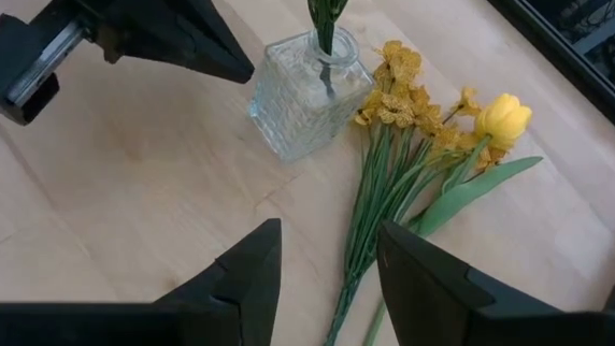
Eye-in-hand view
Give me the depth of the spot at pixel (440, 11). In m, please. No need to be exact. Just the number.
0.40
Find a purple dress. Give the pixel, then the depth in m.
Purple dress not visible.
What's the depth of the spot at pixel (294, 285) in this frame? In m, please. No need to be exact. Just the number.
0.23
